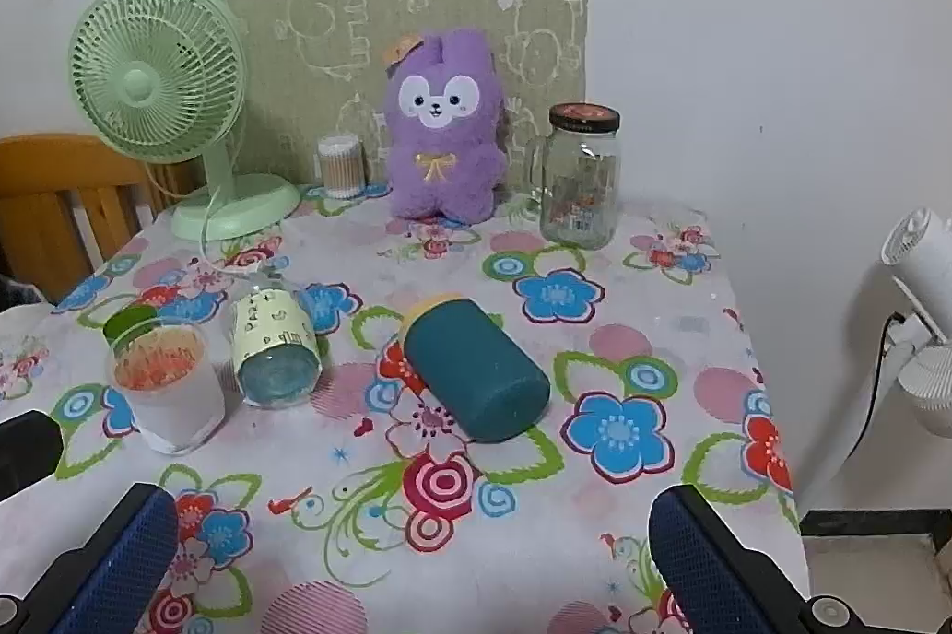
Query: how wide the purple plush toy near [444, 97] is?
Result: 120 mm
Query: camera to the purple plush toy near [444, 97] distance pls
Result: 584 mm
